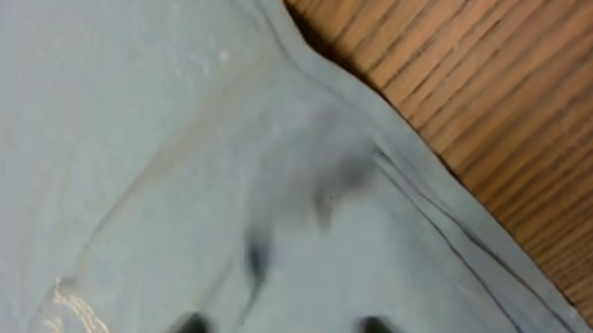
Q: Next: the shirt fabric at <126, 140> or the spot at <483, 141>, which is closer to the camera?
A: The spot at <483, 141>.
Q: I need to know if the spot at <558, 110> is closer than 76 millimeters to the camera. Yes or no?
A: No.
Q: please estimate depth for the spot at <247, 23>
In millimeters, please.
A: 183 millimeters.
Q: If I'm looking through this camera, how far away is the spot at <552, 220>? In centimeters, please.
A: 14.6 centimeters.
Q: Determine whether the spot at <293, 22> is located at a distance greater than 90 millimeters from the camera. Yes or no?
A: Yes.
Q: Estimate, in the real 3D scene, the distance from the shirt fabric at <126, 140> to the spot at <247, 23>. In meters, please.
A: 0.101 meters.
